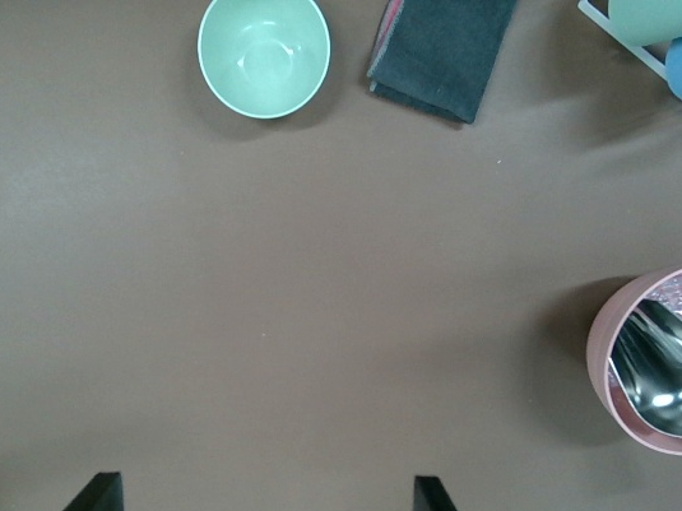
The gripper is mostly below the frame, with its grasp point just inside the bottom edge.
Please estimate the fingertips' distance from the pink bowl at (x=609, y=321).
0.449 metres
